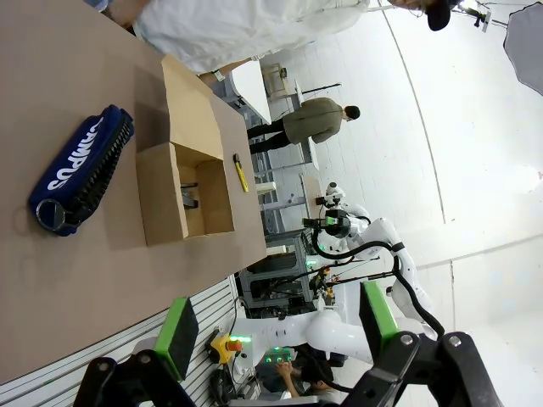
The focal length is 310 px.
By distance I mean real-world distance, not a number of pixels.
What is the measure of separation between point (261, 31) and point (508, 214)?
424.8 centimetres

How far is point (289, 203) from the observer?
9.143 feet

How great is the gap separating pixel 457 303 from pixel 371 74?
3.440 metres

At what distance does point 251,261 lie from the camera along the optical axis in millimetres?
1043

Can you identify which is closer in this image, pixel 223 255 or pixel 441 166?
pixel 223 255

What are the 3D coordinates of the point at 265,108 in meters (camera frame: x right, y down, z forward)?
(-0.036, -0.551, 1.644)

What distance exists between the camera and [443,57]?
11.590 ft

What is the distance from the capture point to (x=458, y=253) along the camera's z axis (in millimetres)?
3635

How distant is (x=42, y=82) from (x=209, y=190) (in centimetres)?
49.2

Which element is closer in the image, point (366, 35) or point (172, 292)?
point (172, 292)

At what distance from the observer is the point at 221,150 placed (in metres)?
0.753

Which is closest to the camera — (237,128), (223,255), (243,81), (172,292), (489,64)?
(172,292)

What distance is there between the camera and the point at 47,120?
34.6 centimetres

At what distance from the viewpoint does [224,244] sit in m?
0.871

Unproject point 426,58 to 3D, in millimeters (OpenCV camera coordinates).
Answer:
(2177, -2130, 3617)

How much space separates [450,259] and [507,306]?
1251 mm

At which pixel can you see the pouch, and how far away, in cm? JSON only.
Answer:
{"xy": [81, 165], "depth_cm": 33.3}

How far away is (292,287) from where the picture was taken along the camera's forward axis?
280.0 cm
